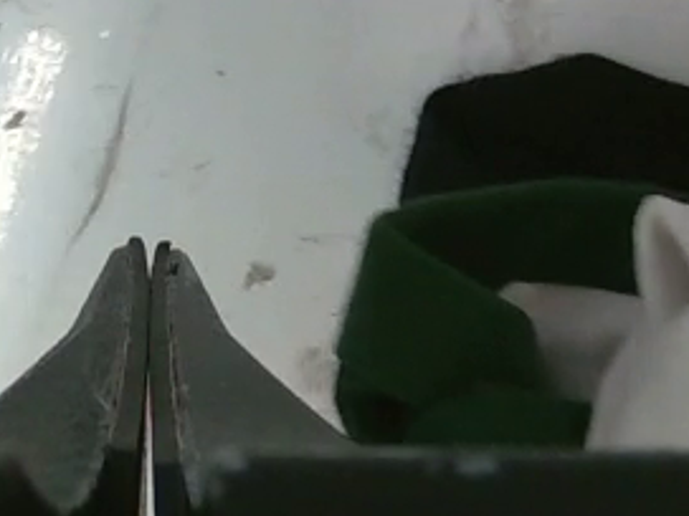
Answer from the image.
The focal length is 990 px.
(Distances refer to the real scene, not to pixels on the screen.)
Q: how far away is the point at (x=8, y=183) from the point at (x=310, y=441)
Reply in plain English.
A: They're about 22.6 cm apart.
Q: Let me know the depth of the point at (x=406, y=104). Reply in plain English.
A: I'd say 28.1 cm.
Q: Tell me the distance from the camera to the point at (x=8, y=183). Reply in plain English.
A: Its depth is about 28.4 cm.
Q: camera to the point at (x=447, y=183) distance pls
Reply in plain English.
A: Around 27.9 cm.
